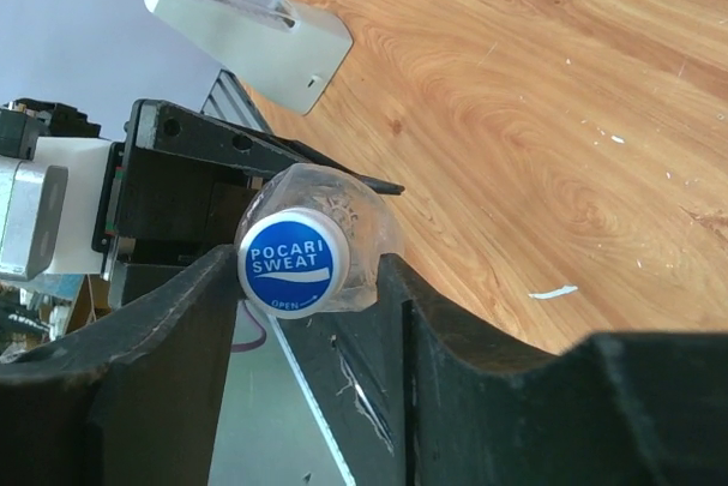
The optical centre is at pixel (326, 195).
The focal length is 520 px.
State the position of the bottle relative to the fingertips of the gripper as x, y, z values in inches, with the camera axes being x forward, y left, z up. (-0.7, -0.2, 0.4)
